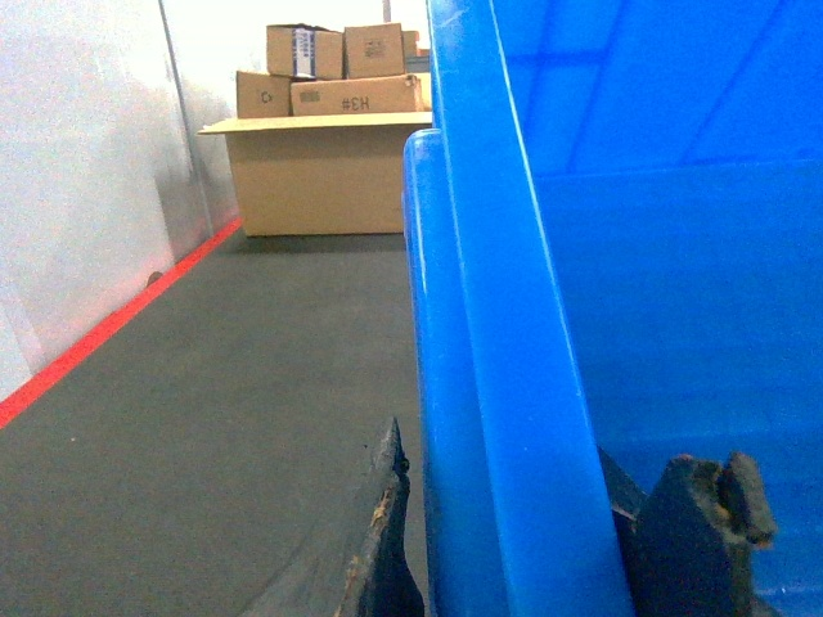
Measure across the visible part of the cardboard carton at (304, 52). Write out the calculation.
Physical size ≈ 15.6 cm
Endpoints: (268, 52), (342, 52)
Apparent size = 342 - 268 = 74 px
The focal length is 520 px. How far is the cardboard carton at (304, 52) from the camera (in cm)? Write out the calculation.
Depth = focal length * physical size / apparent size = 520 * 15.6 / 74 = 109.6 cm
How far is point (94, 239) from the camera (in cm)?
80.3
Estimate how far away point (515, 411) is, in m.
0.072
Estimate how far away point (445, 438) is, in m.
0.082
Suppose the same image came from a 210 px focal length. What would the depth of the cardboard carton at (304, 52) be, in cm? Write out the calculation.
Depth = focal length * physical size / apparent size = 210 * 15.6 / 74 = 44.3 cm
